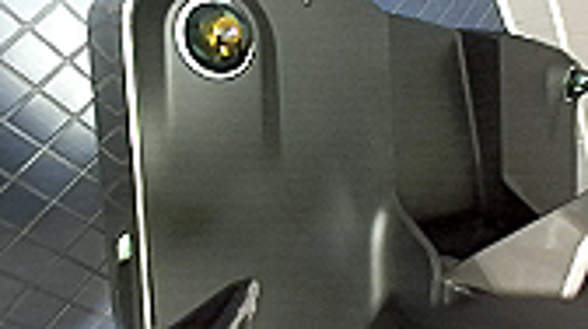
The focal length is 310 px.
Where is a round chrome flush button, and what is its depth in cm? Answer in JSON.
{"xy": [211, 26], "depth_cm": 19.9}
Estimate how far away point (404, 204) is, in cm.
34.9
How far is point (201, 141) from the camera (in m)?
0.213
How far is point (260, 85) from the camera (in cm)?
22.9
